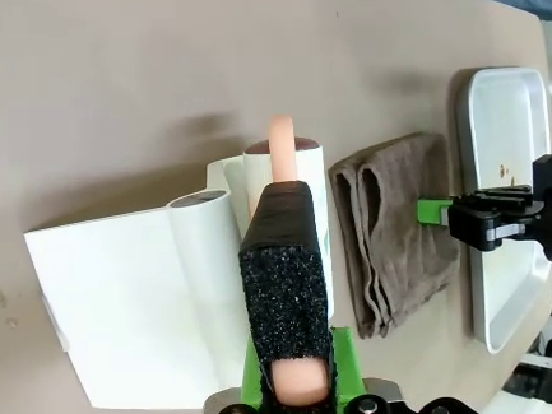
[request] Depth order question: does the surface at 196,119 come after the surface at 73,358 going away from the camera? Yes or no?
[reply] yes
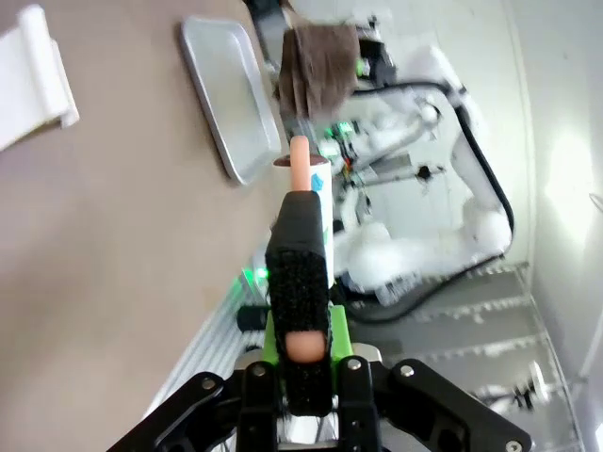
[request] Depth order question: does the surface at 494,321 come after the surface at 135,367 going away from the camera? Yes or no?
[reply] yes
